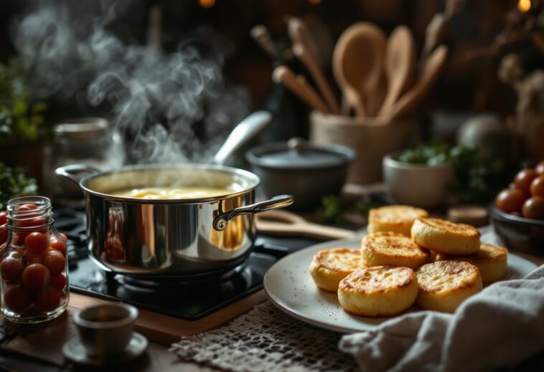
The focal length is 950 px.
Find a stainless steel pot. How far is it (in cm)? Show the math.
Pixel: (169, 220)
Edges: (87, 216), (290, 203)
Apparent span = sqrt((290 - 87)^2 + (216 - 203)^2) = 203 px
Physical span ≈ 20.8 cm
Depth = focal length * physical span / apparent span = 950 * 20.8 / 203 = 97.3 cm
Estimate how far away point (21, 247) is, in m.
0.951
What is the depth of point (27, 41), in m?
1.634
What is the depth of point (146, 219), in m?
0.960
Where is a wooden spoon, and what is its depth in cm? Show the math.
Pixel: (296, 226)
Edges: (255, 219), (352, 236)
Apparent span = sqrt((352 - 255)^2 + (236 - 219)^2) = 98 px
Physical span ≈ 12.8 cm
Depth = focal length * physical span / apparent span = 950 * 12.8 / 98 = 124.1 cm
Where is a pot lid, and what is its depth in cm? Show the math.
Pixel: (300, 155)
Edges: (247, 155), (354, 155)
Apparent span = 354 - 247 = 107 px
Physical span ≈ 15.4 cm
Depth = focal length * physical span / apparent span = 950 * 15.4 / 107 = 136.7 cm
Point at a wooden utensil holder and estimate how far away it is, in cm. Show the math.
Pixel: (363, 140)
Edges: (310, 132), (410, 145)
Apparent span = sqrt((410 - 310)^2 + (145 - 132)^2) = 101 px
Physical span ≈ 15.4 cm
Depth = focal length * physical span / apparent span = 950 * 15.4 / 101 = 144.9 cm
